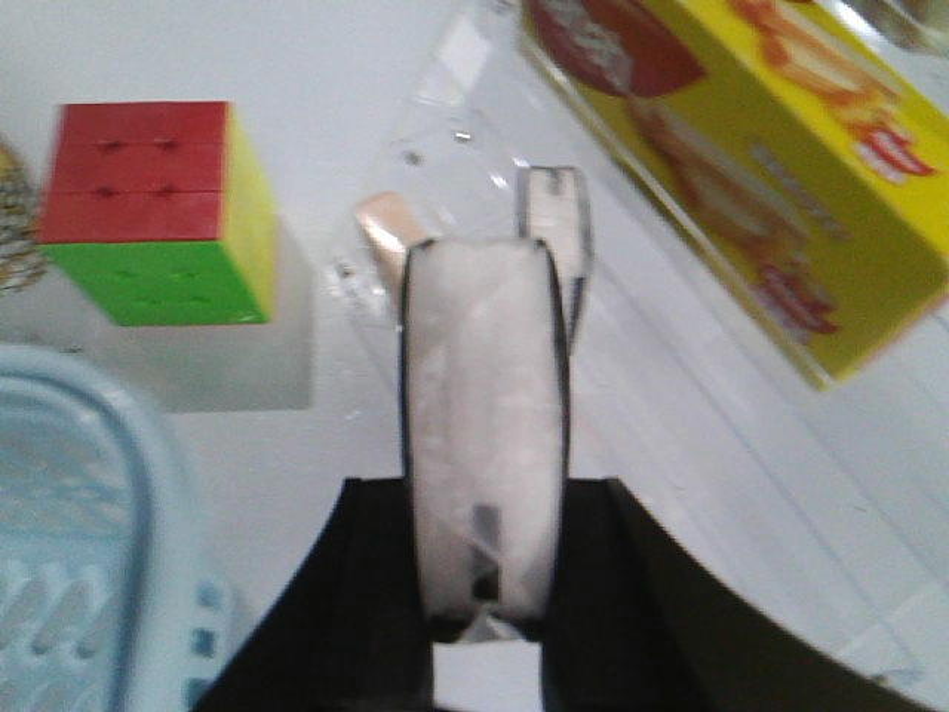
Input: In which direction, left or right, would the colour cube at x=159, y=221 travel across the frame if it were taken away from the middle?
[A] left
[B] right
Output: A
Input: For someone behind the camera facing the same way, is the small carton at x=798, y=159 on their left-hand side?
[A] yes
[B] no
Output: B
